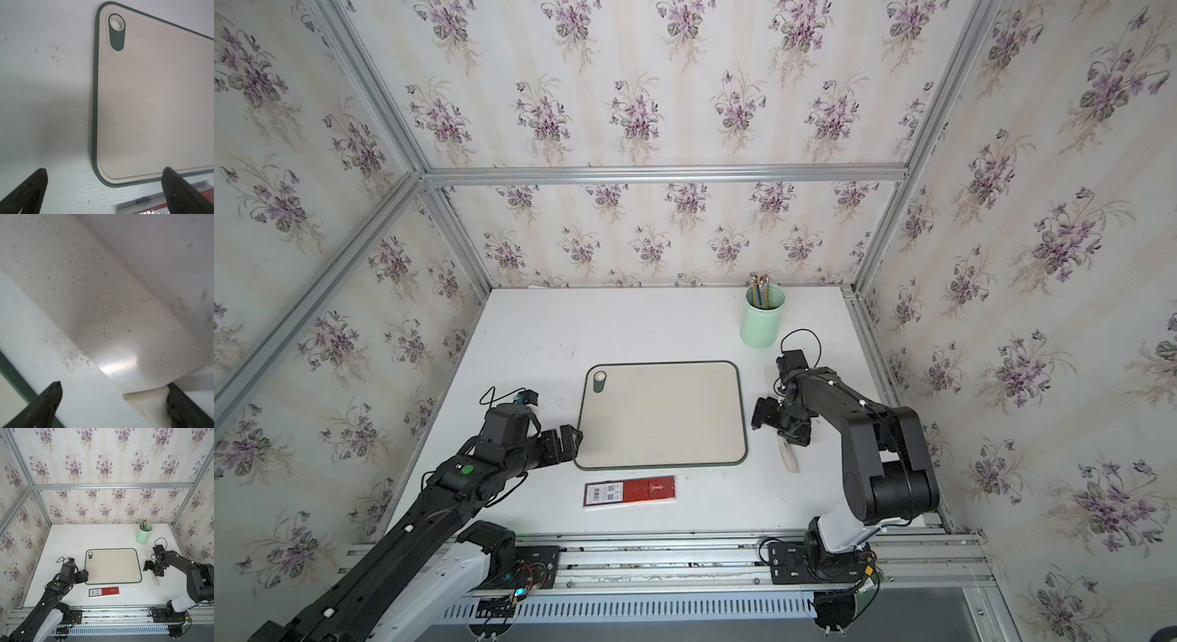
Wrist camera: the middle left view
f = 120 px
Does the handle at pixel 148,404 sit on the left-hand side of the gripper in this picture?
=> No.
Which way and how far, horizontally and vertically, to line the fingers up with the blade at pixel 85,297? Roughly is fine.
=> Left by 0.02 metres, up by 0.07 metres.
